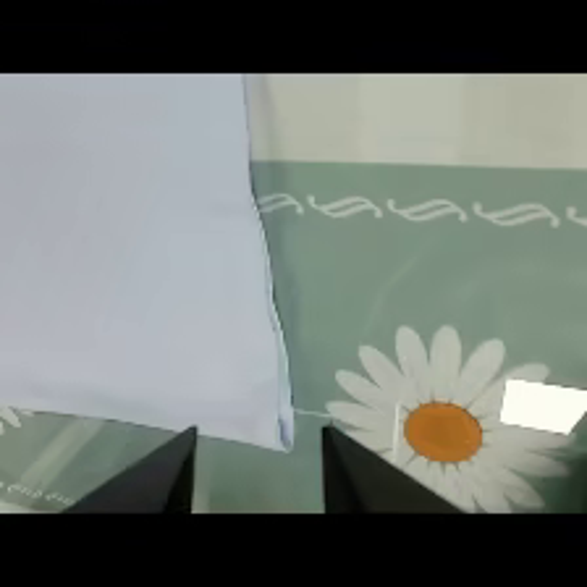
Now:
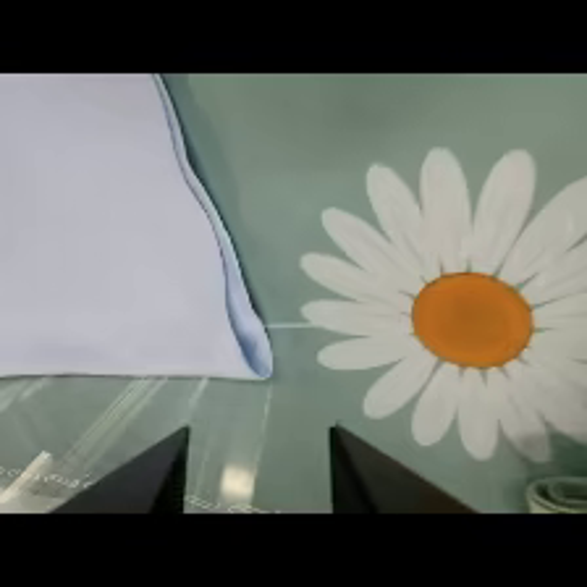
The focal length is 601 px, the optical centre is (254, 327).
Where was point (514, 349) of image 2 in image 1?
[467, 454]
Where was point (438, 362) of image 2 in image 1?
[415, 454]
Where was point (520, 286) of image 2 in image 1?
[479, 418]
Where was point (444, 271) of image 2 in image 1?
[434, 399]
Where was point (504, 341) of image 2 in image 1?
[462, 448]
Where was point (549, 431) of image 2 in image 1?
[475, 506]
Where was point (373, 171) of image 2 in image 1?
[401, 330]
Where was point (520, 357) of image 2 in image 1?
[469, 460]
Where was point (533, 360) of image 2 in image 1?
[477, 463]
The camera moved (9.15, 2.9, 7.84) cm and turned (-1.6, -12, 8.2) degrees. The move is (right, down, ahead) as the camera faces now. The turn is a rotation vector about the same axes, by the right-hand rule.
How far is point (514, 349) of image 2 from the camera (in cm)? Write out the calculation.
Match in image 1: (467, 454)
Lens distortion: small
Corrected for the turn = (467, 454) rotated by (1.6, 12, -8.2) degrees = (638, 405)
Shift in x = 638 - 514 = 124 px
Pixels from centre = 638 - 254 = 384 px
Depth = (focal length * move right - pixels from centre * move ahead) / shift = (601 * 9.15 - 384 * 7.84) / 124 = (5499.15 - 3010.56) / 124 = 2488.59 / 124 = 20.1 cm
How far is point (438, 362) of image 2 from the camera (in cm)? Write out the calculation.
Match in image 1: (415, 454)
Lens distortion: small
Corrected for the turn = (415, 454) rotated by (1.6, 12, -8.2) degrees = (576, 411)
Shift in x = 576 - 438 = 138 px
Pixels from centre = 576 - 254 = 322 px
Depth = (focal length * move right - pixels from centre * move ahead) / shift = (601 * 9.15 - 322 * 7.84) / 138 = (5499.15 - 2524.48) / 138 = 2974.67 / 138 = 21.6 cm
